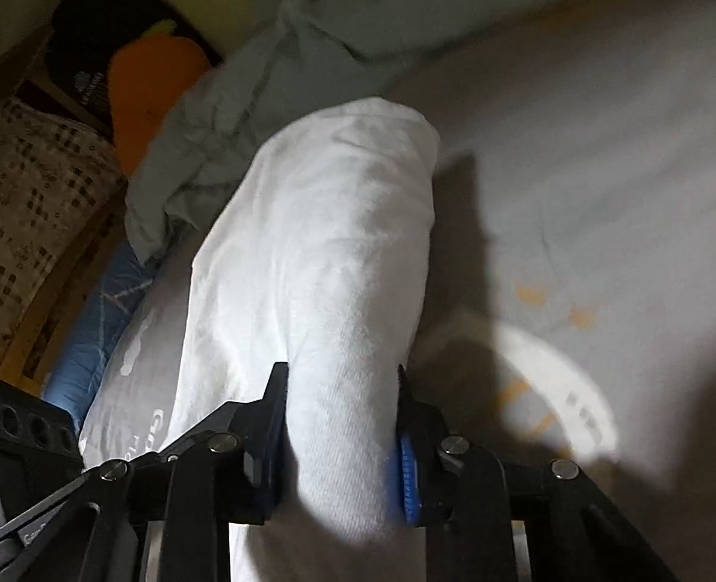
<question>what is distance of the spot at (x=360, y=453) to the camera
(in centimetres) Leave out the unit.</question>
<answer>8.3</answer>
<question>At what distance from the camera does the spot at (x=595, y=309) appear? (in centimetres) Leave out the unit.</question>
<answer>10.0</answer>
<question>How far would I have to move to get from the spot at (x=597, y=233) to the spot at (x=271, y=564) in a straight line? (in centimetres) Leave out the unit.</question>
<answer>14.5</answer>
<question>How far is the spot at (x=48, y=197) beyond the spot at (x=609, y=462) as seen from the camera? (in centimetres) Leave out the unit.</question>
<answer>71.5</answer>
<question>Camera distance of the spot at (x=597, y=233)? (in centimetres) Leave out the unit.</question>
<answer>11.1</answer>
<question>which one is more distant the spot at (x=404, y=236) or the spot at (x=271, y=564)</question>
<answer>spot at (x=404, y=236)</answer>
